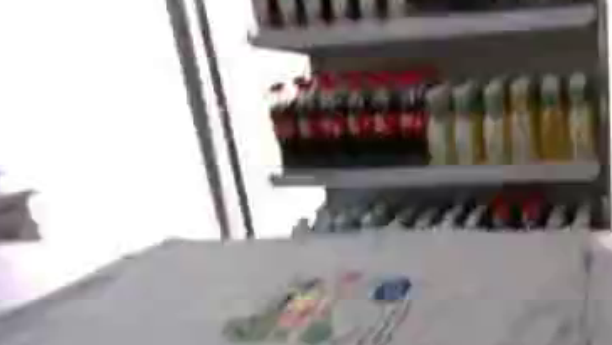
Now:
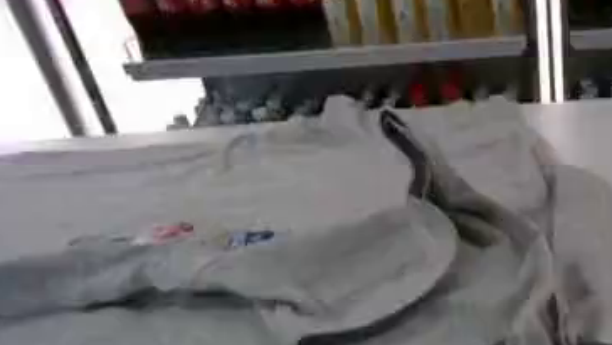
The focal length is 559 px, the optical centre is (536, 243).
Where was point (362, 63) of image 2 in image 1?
[454, 180]
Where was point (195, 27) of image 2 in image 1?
[326, 148]
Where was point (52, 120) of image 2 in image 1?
[205, 214]
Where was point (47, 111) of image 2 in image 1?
[202, 208]
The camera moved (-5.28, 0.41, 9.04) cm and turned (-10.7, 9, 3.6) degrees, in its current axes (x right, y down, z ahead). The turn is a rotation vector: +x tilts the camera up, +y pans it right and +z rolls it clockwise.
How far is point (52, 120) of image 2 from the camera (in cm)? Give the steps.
In image 1: (205, 214)
Lens distortion: too large to triangulate
Estimated depth ~ 193.1 cm
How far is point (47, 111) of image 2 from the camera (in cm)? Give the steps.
In image 1: (202, 208)
Lens distortion: too large to triangulate
Estimated depth ~ 191.8 cm
